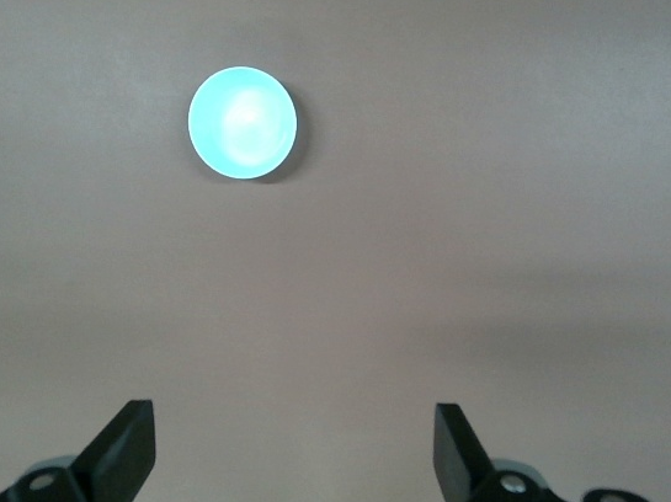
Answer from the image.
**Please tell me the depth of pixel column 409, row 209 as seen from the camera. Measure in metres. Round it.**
0.57

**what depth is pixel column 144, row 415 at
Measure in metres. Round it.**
0.14

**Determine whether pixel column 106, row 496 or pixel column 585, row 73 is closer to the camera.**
pixel column 106, row 496

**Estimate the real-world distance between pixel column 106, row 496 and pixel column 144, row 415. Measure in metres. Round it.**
0.03

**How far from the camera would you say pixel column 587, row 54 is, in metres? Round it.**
0.53

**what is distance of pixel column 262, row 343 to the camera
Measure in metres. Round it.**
0.61

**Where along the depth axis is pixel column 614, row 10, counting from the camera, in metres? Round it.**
0.52

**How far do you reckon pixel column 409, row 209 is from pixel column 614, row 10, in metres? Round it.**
0.32

